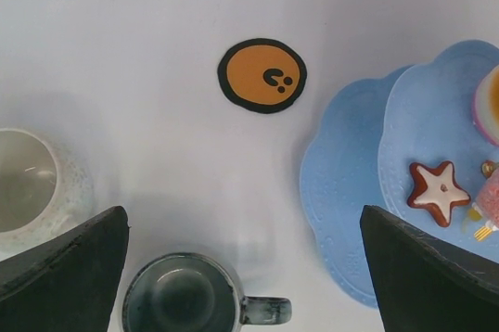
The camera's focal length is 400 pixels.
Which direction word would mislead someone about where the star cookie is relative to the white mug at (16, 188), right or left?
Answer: left
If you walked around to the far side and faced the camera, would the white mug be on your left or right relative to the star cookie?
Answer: right
